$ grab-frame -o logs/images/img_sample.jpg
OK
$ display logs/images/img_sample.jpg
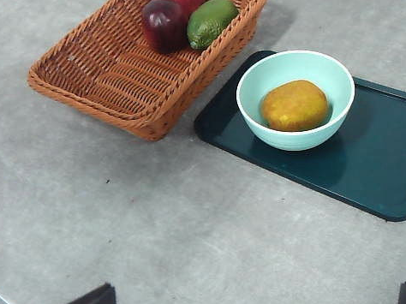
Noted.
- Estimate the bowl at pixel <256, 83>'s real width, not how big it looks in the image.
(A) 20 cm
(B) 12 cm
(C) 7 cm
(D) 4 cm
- B
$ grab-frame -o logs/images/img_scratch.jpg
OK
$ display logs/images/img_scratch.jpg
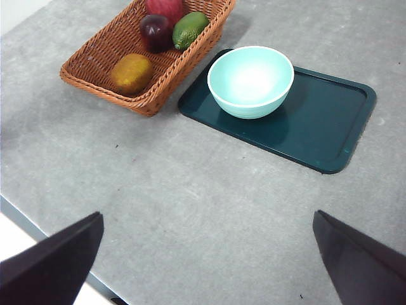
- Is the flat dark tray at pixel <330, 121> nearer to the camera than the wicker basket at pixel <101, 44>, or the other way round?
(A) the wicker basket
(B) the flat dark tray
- B
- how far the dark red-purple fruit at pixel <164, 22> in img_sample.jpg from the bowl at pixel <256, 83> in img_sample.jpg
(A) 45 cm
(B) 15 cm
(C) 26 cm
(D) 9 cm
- B
